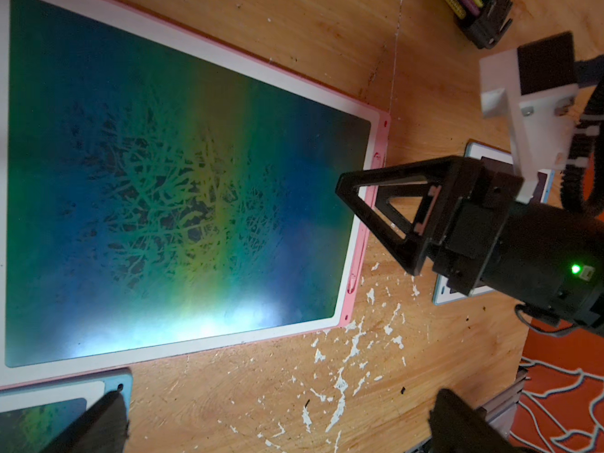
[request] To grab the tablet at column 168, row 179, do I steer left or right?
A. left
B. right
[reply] A
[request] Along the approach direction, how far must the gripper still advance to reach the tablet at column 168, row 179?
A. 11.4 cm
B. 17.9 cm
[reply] A
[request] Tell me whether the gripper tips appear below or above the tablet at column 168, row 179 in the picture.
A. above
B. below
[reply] B
